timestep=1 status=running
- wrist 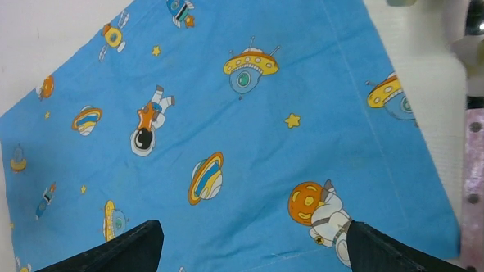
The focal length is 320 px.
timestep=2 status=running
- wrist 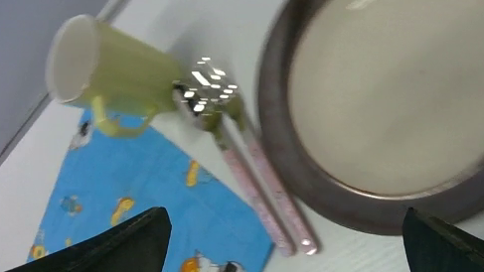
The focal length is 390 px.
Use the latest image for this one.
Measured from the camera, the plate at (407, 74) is 29.1 centimeters away.
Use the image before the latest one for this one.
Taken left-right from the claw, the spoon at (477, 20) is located 13.9 centimeters to the right.
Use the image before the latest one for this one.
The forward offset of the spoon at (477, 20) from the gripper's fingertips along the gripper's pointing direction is 12.6 centimeters.
